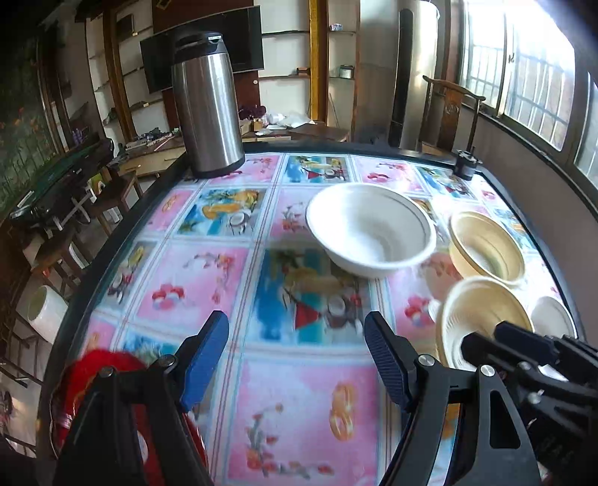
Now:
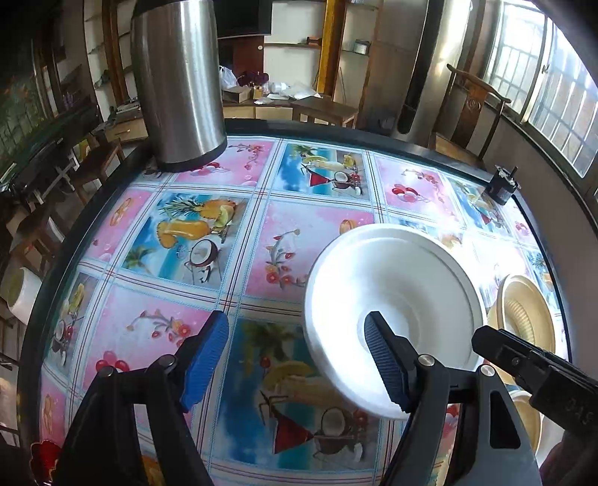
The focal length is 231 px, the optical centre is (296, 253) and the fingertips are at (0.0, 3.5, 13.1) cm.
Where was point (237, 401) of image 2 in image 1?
[266, 297]
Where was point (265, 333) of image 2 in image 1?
[284, 255]
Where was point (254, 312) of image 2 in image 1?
[276, 245]
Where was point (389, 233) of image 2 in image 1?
[357, 188]
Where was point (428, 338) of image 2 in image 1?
[398, 256]
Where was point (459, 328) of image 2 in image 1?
[418, 243]
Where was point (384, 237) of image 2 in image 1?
[355, 190]
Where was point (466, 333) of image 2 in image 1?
[421, 244]
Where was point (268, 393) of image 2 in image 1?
[288, 287]
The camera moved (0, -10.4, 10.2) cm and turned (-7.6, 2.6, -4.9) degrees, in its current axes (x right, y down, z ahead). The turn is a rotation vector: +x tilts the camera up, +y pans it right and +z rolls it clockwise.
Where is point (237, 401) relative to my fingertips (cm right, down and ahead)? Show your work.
Same point in image 1: (266, 297)
Lens distortion: too large to triangulate
Depth by eye ≈ 14.6 cm
Right of the camera ≈ -4.5 cm
Down from the camera ≈ 11.3 cm
Offset = (right, down, depth) - fingertips = (-4.5, 11.3, 14.6) - (0.0, 3.5, 13.1) = (-4.5, 7.8, 1.5) cm
Between the fingers? no
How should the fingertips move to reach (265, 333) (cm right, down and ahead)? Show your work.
Same point in image 1: (284, 255)
Lens distortion: small
With the camera's turn undone = (284, 255) rotated by (7.6, -2.6, 4.9) degrees = (275, 223)
Parallax in y = 223 - 333 = -110 px
Pixels from centre = 223 - 253 = -30 px
Depth = (focal length · move down - pixels from centre · move ahead) / parallax = (231 · (-10.4) - (-30) · 10.2) / (-110) = (-2402.4 - (-306)) / (-110) = -2096.4 / (-110) = 19.1 cm
Right of the camera ≈ -2.7 cm
Down from the camera ≈ 6.9 cm
Offset = (right, down, depth) - fingertips = (-2.7, 6.9, 19.1) - (0.0, 3.5, 13.1) = (-2.7, 3.4, 6.0) cm
Between the fingers? no
